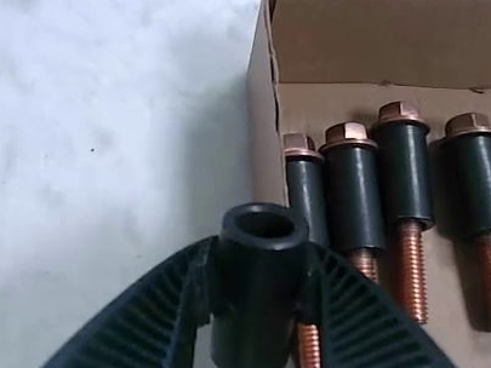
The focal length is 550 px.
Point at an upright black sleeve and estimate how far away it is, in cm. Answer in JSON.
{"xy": [255, 281], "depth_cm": 11.8}
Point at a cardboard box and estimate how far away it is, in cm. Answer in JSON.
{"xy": [429, 27], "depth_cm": 19.0}
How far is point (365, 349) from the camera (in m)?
0.092
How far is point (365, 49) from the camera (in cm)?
19.9
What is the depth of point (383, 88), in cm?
21.9
